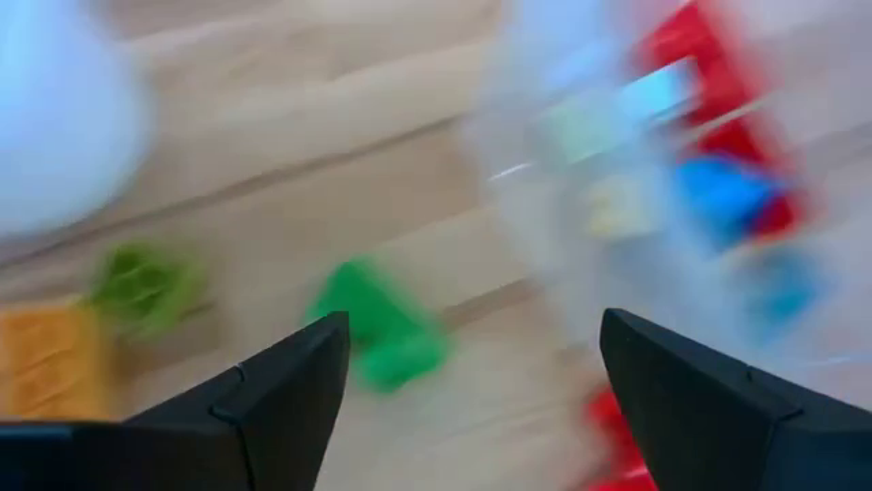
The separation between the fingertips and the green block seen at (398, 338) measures nine centimetres.
